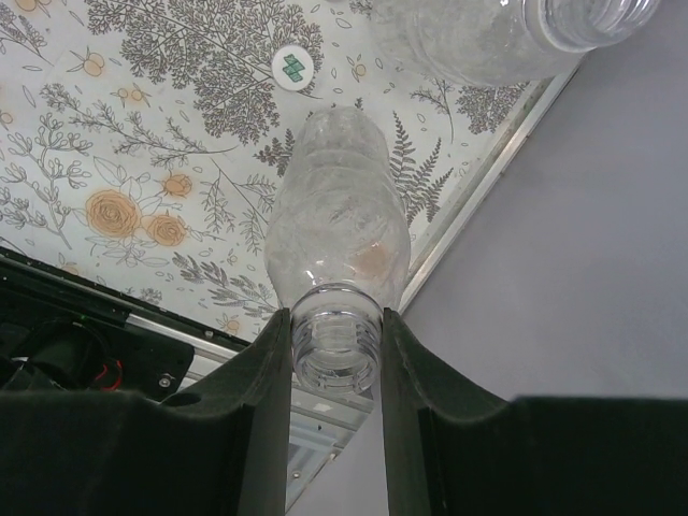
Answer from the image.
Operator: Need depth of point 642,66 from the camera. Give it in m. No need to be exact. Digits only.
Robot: 0.30
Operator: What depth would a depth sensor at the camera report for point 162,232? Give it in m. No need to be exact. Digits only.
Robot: 0.34
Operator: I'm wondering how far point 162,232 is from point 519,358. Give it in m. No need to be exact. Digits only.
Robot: 0.29
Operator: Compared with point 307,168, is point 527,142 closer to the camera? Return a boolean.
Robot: false
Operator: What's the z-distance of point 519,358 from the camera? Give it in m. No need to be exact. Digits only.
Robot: 0.30
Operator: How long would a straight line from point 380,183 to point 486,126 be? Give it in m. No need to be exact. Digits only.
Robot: 0.20
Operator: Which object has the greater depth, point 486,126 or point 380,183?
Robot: point 486,126
